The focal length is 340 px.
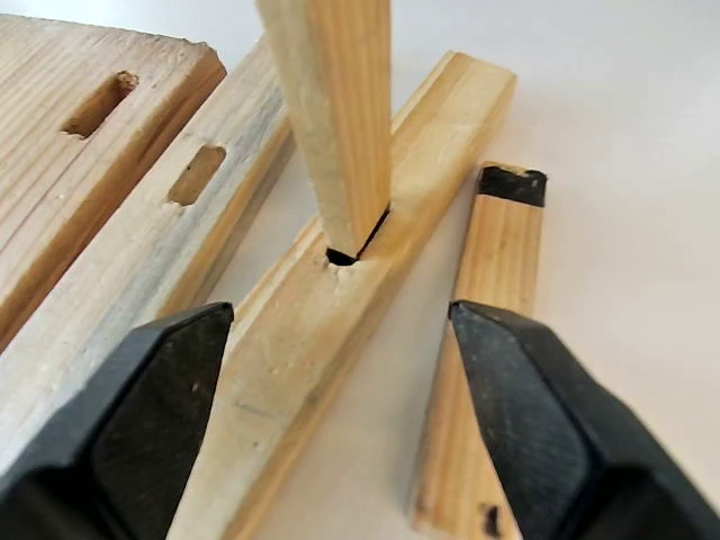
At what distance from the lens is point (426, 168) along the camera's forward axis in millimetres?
137

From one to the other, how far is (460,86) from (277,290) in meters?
0.126

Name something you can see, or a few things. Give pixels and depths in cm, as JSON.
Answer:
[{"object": "leg", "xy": [371, 214], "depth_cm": 11.5}, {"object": "crossbar", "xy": [332, 101], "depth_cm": 7.0}]

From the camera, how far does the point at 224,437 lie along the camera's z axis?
0.097 metres

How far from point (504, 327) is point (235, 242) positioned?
0.362 ft

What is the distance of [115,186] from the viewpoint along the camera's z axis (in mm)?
137

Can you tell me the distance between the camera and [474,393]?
85 mm

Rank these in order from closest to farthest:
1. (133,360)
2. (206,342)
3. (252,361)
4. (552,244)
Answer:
(133,360), (206,342), (252,361), (552,244)

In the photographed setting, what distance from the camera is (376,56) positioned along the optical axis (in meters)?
0.076

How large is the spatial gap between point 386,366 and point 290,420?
4.1 centimetres

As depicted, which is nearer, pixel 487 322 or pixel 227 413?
pixel 487 322

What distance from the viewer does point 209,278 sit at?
132 millimetres

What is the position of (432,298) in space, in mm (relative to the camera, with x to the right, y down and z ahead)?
(33, 4, 136)

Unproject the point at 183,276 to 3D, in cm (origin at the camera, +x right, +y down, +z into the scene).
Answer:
(-5.7, -0.5, 11.9)

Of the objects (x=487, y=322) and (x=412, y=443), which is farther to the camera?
(x=412, y=443)

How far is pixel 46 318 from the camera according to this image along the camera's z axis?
4.46 inches

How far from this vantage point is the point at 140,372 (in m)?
0.061

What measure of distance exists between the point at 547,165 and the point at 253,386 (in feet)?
0.502
